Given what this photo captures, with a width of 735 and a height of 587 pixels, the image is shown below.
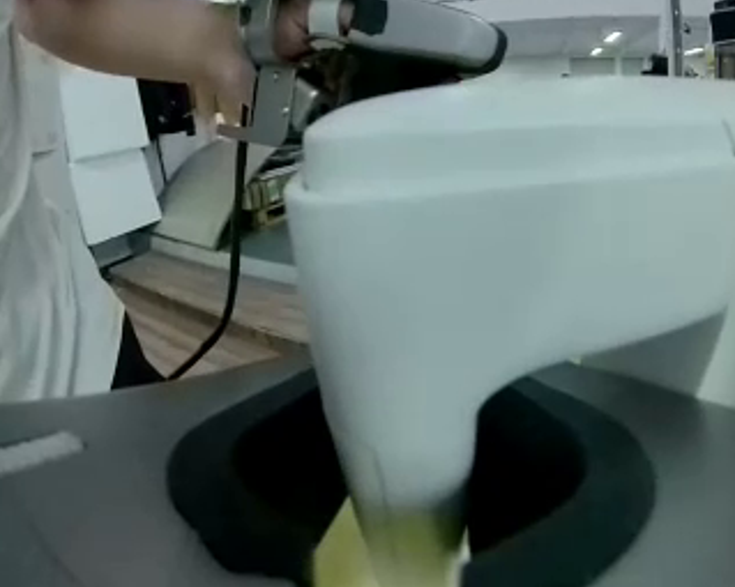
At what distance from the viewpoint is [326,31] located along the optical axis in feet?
0.501

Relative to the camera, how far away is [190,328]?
1.722 meters

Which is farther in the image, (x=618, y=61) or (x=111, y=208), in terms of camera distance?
(x=618, y=61)

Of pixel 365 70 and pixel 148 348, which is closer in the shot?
pixel 365 70

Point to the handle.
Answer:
(402,353)

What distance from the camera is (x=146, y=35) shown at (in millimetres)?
199

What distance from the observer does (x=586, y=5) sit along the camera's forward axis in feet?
13.311

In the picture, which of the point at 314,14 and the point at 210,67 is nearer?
the point at 314,14

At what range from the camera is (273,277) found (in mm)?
1888

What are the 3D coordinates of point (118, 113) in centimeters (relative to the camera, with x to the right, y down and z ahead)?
(-167.8, -102.6, 186.9)

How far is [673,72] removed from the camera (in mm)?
656

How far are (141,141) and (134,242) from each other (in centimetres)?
75.7

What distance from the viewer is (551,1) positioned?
430.3 centimetres

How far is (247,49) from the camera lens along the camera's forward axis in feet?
0.555

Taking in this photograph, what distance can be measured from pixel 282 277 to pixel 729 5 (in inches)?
81.12

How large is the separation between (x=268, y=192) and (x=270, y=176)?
0.124m

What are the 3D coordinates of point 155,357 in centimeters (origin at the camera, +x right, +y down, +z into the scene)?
(-94.1, 33.0, 154.9)

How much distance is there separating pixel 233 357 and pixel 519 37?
26.006 ft
